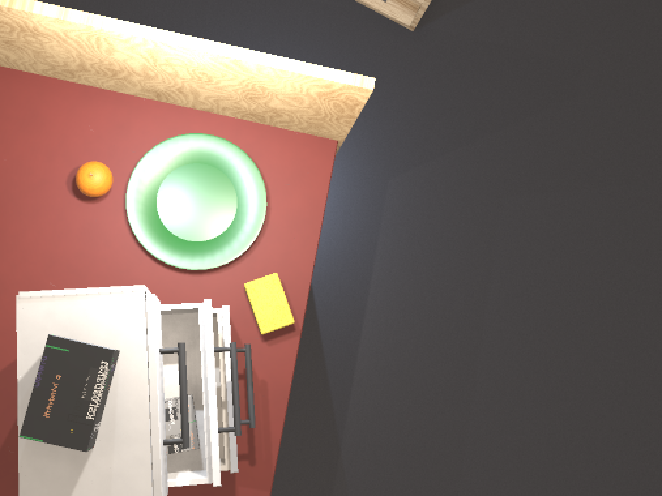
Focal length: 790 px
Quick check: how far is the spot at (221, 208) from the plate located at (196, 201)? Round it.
Approx. 5 cm
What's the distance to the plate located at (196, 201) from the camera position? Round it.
Approx. 147 cm
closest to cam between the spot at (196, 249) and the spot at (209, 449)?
The spot at (209, 449)
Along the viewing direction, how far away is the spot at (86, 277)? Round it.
Approx. 142 cm
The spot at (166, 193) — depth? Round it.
Approx. 146 cm
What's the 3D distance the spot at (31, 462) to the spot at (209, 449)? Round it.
Approx. 28 cm
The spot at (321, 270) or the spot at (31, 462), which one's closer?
The spot at (31, 462)
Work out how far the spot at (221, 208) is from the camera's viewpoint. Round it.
Approx. 147 cm
